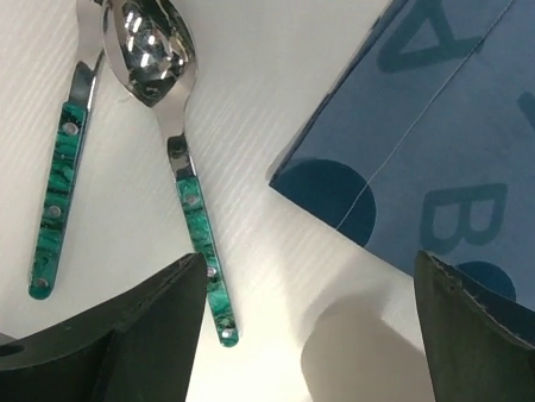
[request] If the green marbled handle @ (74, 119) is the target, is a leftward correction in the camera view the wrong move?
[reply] no
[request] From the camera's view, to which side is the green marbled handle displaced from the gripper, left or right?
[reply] left
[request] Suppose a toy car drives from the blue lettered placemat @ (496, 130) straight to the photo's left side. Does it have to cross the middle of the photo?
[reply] yes
